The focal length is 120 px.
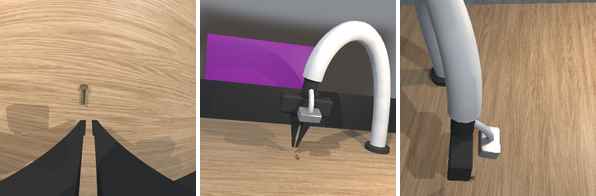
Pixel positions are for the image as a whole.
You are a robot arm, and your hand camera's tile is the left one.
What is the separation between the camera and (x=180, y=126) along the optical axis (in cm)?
20.5

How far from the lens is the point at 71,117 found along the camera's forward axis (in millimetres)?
160

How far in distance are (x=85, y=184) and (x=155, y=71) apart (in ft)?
1.029

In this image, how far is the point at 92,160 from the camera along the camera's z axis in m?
0.208

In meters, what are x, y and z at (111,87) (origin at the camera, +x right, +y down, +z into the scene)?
(0.018, -0.013, 0.149)

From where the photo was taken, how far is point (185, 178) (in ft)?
1.639

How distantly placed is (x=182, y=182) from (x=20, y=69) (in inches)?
37.33

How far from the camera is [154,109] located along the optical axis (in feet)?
0.571

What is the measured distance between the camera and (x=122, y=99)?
0.158 m

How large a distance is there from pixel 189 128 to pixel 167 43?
0.212 metres

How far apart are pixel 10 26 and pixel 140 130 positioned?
0.251m

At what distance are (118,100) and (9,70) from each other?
155 mm

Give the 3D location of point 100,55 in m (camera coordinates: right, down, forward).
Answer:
(0.003, -0.049, 0.130)

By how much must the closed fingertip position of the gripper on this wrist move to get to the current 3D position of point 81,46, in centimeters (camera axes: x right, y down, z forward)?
(-0.7, -8.6, -1.1)

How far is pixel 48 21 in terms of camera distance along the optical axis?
105 millimetres

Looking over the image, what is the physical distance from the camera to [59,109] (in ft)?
0.500

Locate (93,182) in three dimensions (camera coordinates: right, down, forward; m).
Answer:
(-0.007, 0.223, 0.253)

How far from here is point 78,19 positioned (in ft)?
0.359

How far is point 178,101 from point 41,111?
22.6cm
